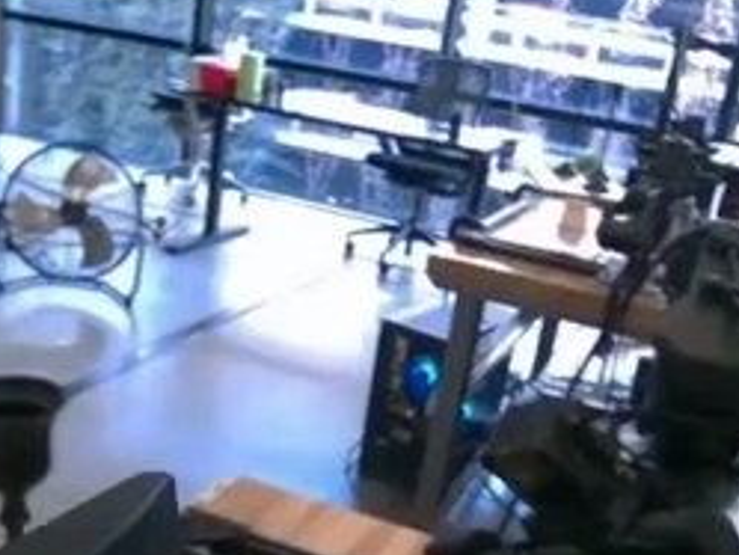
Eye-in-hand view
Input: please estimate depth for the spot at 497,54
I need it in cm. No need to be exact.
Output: 453 cm
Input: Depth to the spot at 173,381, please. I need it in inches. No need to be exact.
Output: 126 in
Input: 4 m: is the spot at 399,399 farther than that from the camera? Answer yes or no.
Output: no
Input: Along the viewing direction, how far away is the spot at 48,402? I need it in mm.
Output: 309 mm
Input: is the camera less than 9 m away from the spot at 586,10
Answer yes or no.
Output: yes
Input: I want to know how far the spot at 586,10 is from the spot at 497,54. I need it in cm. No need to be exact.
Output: 44 cm
